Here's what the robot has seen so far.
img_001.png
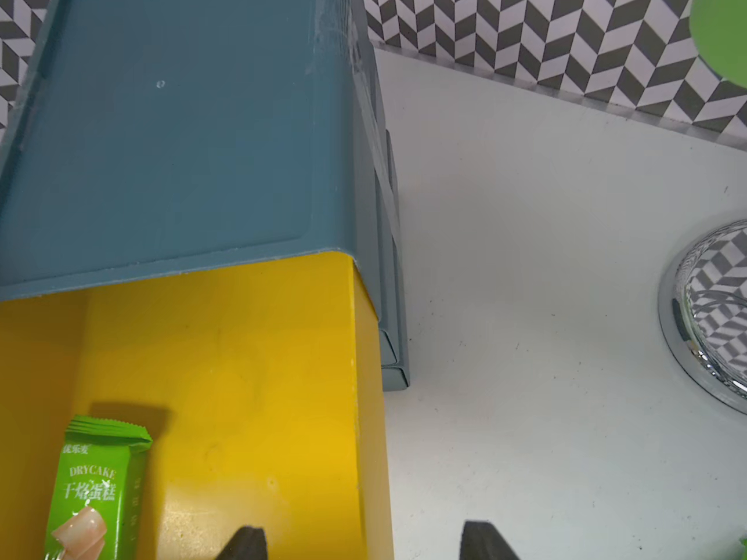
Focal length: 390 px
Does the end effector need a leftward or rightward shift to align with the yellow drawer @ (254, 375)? left
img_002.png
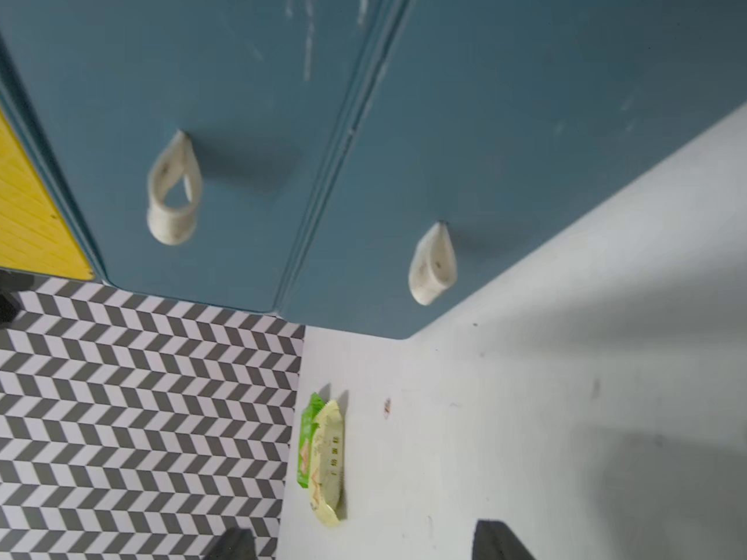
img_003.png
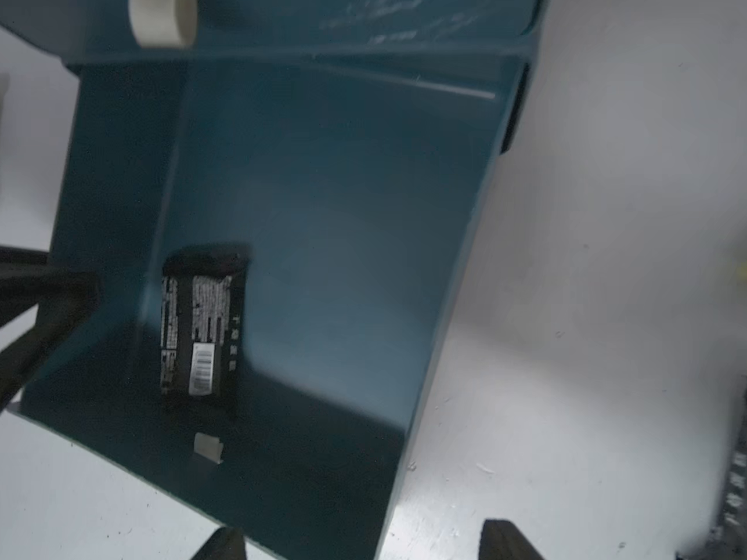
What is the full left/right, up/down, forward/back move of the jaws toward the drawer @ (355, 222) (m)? right by 0.013; up by 0.034; forward by 0.136
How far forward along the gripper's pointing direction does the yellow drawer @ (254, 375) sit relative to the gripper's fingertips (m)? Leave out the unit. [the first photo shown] 0.107
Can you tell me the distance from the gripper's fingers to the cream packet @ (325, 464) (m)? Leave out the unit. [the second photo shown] 0.179
